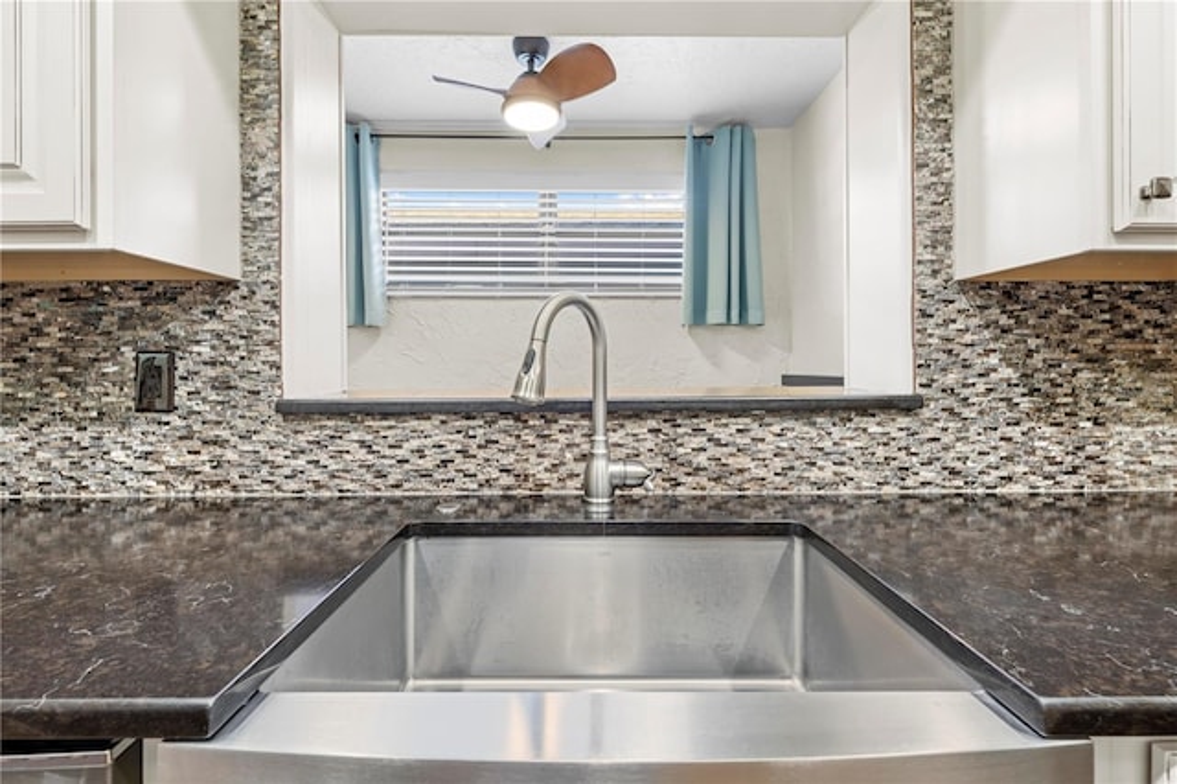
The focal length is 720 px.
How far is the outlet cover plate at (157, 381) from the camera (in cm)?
122.2
